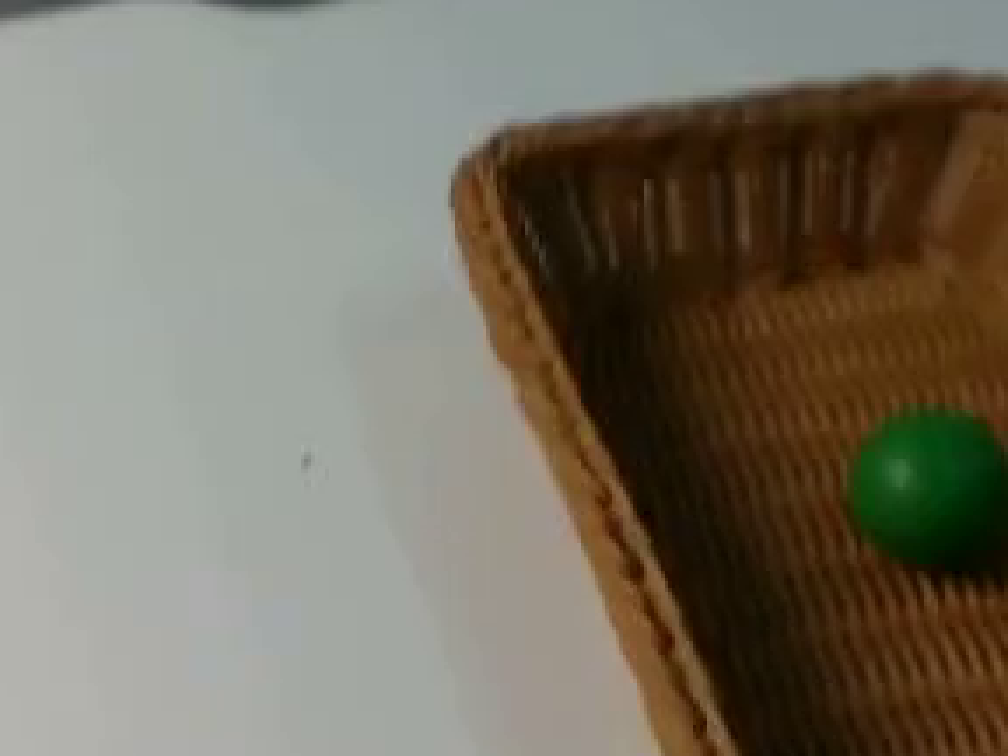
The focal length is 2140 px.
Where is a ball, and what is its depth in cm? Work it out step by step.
Location: (929, 484)
Endpoints: (932, 407), (932, 572)
Size in pixels = 572 − 407 = 165 px
Actual size ≈ 4.4 cm
Distance = focal length × actual size / size in pixels = 2140 × 4.4 / 165 = 57.1 cm
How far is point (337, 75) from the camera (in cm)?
77.9
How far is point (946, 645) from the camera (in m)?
0.561
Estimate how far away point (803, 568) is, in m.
0.583
